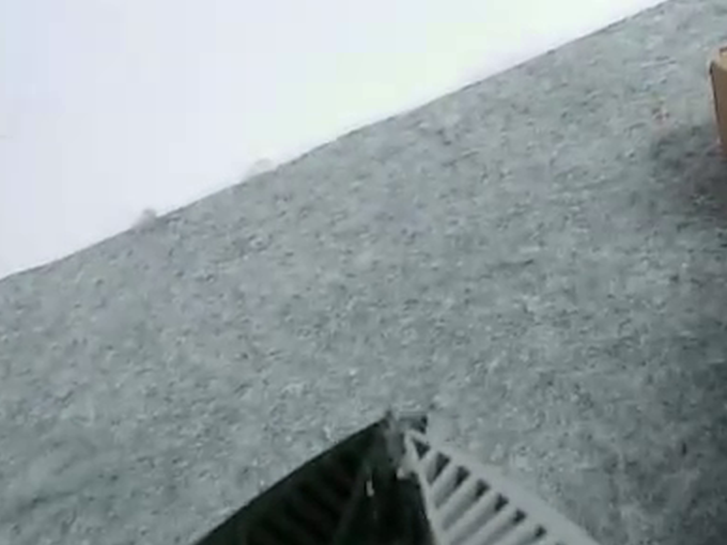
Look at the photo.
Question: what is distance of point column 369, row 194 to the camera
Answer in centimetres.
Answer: 40.0 cm

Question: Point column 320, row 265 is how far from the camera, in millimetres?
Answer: 366 mm

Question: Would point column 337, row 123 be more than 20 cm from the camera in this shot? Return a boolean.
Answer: True

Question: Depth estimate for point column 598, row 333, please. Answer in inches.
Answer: 10.8 in

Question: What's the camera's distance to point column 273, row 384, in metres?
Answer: 0.312 m

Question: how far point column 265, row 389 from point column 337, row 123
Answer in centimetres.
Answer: 19.1 cm

